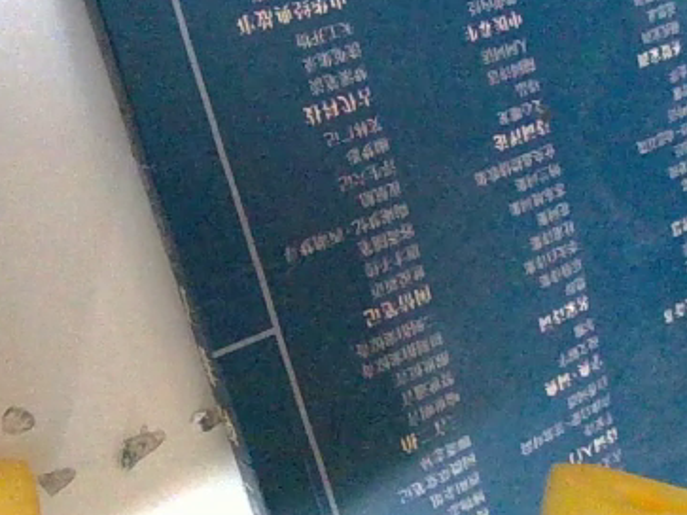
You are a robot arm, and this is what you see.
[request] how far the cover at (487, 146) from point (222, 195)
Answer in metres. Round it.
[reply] 0.04
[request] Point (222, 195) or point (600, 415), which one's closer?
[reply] point (222, 195)
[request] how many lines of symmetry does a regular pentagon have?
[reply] a regular pentagon has five lines of symmetry.
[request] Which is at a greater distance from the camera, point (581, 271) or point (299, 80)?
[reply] point (581, 271)
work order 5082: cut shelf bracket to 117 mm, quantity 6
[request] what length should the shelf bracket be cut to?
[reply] the shelf bracket should be cut to 117 mm.
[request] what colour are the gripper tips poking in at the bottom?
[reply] they're yellow.
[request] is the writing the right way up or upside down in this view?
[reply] upside down
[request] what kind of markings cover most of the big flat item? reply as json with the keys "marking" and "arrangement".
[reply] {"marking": "printed chinese characters", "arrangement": "columns"}
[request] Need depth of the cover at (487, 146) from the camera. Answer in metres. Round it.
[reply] 0.12
